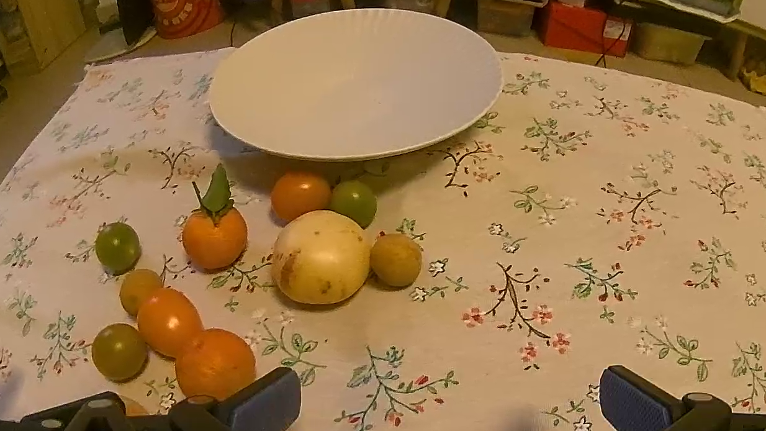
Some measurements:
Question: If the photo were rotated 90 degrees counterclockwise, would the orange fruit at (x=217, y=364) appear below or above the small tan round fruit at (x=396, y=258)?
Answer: below

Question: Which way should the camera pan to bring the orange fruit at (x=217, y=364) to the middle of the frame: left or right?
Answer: left

